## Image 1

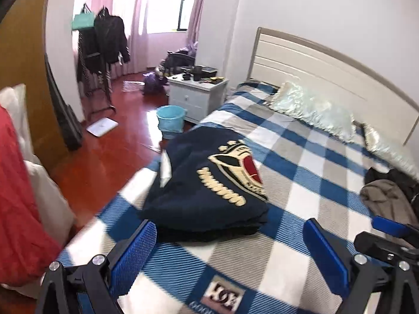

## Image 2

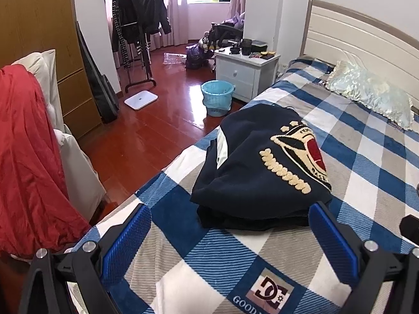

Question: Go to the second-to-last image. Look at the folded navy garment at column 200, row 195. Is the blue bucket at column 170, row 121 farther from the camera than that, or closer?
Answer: farther

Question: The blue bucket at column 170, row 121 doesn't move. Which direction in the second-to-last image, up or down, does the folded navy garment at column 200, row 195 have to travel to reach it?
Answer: up

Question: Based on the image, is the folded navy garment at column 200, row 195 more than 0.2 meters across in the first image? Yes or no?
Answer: Yes

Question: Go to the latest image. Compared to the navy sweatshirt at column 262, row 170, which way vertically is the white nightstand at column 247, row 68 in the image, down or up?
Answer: up

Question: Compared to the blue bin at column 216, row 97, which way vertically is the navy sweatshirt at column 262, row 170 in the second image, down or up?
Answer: down

